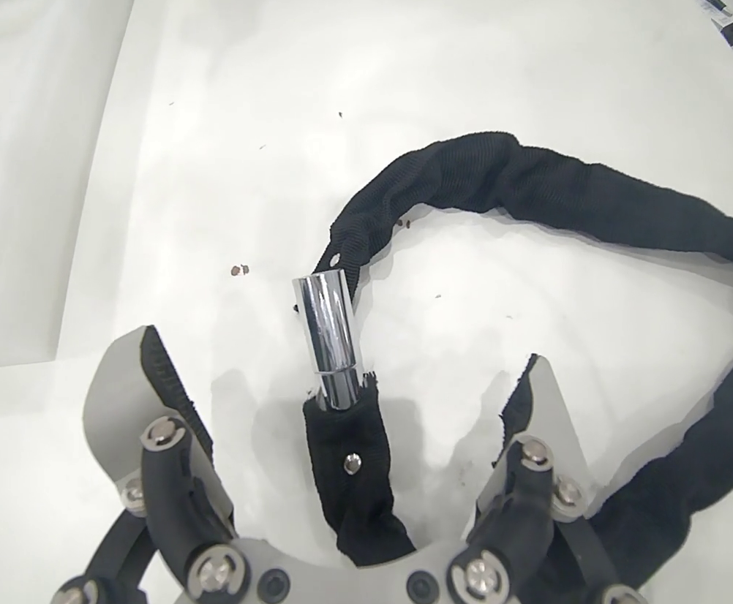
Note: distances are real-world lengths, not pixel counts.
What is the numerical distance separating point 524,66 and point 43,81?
27.4 centimetres

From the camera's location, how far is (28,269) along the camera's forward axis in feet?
0.532

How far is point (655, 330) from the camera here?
0.146 meters

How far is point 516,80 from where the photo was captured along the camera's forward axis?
203mm

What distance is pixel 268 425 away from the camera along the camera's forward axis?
0.144m

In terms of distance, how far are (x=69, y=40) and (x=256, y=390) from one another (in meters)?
0.251

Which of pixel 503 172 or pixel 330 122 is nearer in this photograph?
pixel 503 172

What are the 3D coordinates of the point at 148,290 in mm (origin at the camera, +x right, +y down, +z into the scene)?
(-112, -6, 175)

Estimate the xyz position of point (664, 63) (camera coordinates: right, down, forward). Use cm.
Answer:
(16.6, -13.4, 19.9)

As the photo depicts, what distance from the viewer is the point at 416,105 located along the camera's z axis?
0.202 meters

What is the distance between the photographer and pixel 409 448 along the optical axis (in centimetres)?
13.7

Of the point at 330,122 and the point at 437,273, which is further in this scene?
the point at 330,122

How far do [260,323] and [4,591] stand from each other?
173 mm

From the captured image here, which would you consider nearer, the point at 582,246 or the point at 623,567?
the point at 623,567

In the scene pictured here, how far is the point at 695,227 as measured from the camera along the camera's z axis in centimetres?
14.4

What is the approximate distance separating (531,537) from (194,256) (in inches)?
7.16

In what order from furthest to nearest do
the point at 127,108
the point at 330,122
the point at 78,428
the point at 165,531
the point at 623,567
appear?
1. the point at 127,108
2. the point at 330,122
3. the point at 78,428
4. the point at 623,567
5. the point at 165,531

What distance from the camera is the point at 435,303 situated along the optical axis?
0.521ft

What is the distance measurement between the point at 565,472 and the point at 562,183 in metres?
0.123

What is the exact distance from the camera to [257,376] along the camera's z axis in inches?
6.01

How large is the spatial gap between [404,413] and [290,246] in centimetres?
9.7

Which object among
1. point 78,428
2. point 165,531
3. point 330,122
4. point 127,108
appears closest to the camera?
point 165,531

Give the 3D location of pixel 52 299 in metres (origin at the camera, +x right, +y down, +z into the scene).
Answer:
(-0.165, -0.003, 0.172)
